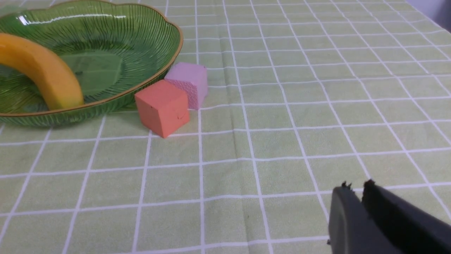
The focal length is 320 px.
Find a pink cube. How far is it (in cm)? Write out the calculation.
Pixel: (188, 83)
Endpoints: (176, 63), (205, 97)
Size in pixels = √((205 − 176)² + (97 − 63)²) = 45 px
Physical size ≈ 4.9 cm
Depth = focal length × physical size / size in pixels = 320 × 4.9 / 45 = 34.8 cm
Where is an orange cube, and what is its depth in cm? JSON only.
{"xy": [162, 106], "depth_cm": 30.7}
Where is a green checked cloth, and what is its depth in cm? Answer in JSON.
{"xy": [282, 105], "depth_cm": 37.7}
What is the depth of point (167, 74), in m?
0.347
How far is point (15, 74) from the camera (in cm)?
39.5
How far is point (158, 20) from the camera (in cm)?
43.3
